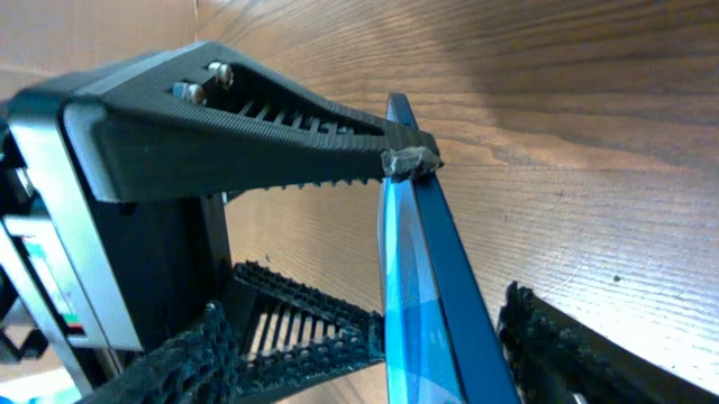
### nearer the camera? the point at (234,162) or the point at (701,283)
point at (234,162)

### Give me the depth of the point at (265,311). [m] Number only.
0.156

### What's the distance from my viewpoint to the point at (656,102), in m? Number only.
0.183

